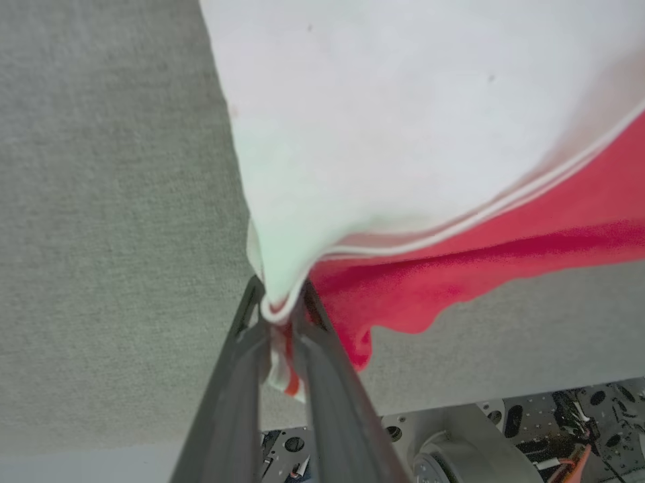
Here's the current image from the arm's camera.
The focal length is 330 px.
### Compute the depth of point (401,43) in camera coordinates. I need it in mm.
It's 93 mm away.

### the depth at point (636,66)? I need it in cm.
Estimated at 10.4 cm.

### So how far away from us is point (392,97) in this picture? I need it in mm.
Its depth is about 98 mm.

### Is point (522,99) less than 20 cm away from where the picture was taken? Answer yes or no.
yes

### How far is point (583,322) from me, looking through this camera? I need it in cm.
Somewhere near 15.3 cm.

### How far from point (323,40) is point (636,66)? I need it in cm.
Close to 9.7 cm.

